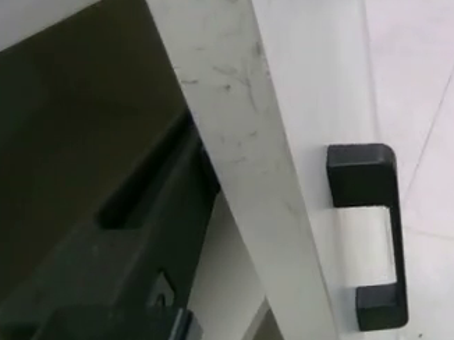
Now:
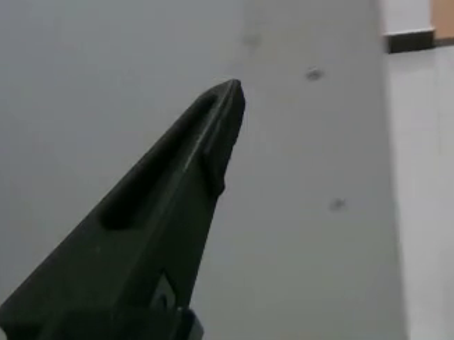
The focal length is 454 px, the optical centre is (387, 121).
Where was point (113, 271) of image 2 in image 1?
on the gripper
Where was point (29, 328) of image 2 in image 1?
on the gripper
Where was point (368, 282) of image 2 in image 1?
out of view
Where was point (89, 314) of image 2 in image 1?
on the gripper
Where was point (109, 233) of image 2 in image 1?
on the gripper
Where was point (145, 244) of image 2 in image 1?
on the gripper
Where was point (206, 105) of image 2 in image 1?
on the gripper
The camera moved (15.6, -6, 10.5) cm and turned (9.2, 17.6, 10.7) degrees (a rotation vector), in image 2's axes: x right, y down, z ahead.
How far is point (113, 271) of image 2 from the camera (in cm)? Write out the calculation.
Match in image 1: it moves with the camera, so can't triangulate
Estimated depth ≈ 7.1 cm
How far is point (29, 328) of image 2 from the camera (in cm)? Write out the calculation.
Match in image 1: it moves with the camera, so can't triangulate
Estimated depth ≈ 6.5 cm
